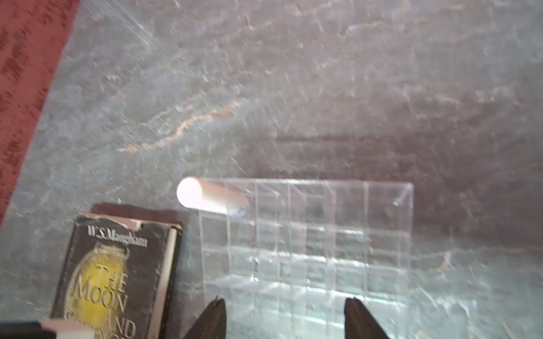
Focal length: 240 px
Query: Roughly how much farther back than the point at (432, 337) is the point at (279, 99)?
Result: 9.4 centimeters
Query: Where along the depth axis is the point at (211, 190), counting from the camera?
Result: 16.6 centimeters
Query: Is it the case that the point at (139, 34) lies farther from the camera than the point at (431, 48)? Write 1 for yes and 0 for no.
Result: 1
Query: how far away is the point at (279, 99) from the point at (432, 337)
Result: 23.1 centimeters
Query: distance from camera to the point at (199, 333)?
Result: 7.5 centimeters
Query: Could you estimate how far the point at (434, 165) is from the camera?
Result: 19.5 centimeters
